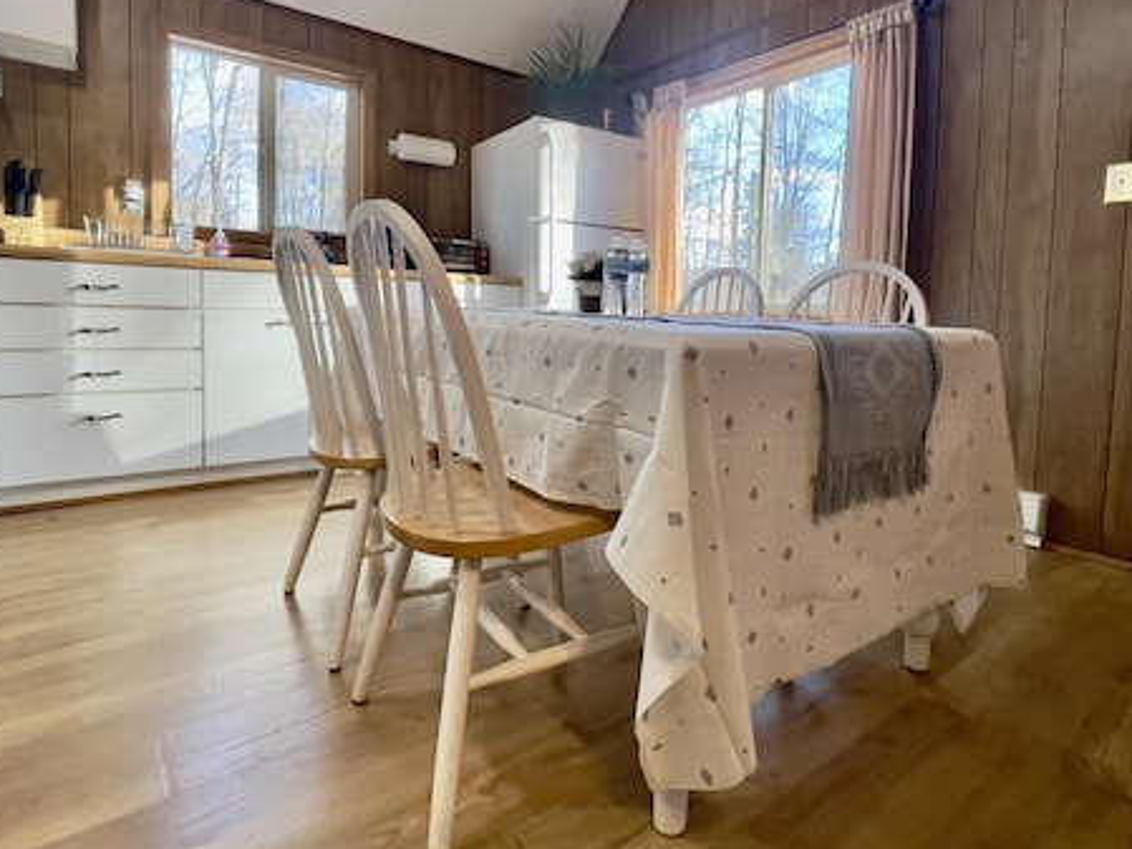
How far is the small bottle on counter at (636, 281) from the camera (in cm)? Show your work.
Edge pixels: (638, 237), (636, 316)
Actual size ≈ 19.8 cm
Size in the image = √((638 − 636)² + (316 − 237)²) = 79 px
Focal length ≈ 640 px
Depth = focal length × actual size ÷ size in the image = 640 × 19.8 ÷ 79 = 160.4 cm
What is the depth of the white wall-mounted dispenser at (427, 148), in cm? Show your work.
Edge pixels: (387, 145), (457, 155)
Actual size ≈ 37.4 cm
Size in the image = √((457 − 387)² + (155 − 145)²) = 71 px
Depth = focal length × actual size ÷ size in the image = 640 × 37.4 ÷ 71 = 337.1 cm
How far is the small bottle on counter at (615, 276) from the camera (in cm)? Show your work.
Edge pixels: (617, 237), (615, 315)
Actual size ≈ 18.7 cm
Size in the image = √((617 − 615)² + (315 − 237)²) = 78 px
Depth = focal length × actual size ÷ size in the image = 640 × 18.7 ÷ 78 = 153.4 cm
